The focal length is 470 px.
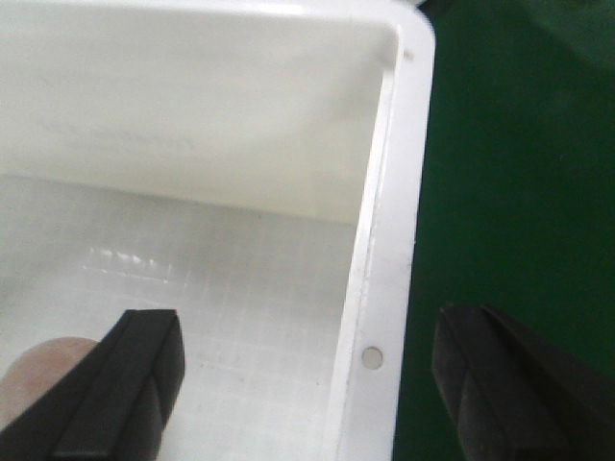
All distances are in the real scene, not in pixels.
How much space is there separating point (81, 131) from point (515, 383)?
0.337 meters

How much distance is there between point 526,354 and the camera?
0.298 ft

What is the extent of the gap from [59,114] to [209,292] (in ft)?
0.556

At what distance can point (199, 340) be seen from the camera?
0.369 metres

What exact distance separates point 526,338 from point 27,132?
1.251 feet

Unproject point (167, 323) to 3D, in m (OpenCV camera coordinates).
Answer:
(-0.030, 0.023, 0.102)

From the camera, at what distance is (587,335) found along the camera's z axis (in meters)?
0.349

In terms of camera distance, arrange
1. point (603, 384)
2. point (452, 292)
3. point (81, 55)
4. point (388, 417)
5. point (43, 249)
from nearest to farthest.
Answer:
point (603, 384), point (388, 417), point (81, 55), point (452, 292), point (43, 249)

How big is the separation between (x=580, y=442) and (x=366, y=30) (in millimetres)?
180

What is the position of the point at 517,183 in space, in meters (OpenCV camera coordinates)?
(0.178, -0.027, 0.403)

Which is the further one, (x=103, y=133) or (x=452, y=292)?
(x=452, y=292)

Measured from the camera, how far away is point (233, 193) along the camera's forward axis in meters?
0.388

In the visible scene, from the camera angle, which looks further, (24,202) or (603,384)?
(24,202)

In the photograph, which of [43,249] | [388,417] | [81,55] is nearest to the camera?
[388,417]

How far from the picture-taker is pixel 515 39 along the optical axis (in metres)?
0.465

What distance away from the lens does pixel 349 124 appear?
0.867 ft

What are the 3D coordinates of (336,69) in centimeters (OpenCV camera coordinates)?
(1.5, -7.1, 23.2)

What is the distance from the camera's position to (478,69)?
0.455 metres

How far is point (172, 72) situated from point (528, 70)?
0.344 m

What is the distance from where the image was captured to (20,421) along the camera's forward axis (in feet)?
0.237

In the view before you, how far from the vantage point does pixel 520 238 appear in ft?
1.261

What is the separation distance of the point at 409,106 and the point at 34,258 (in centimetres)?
36.5

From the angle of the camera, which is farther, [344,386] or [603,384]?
[344,386]
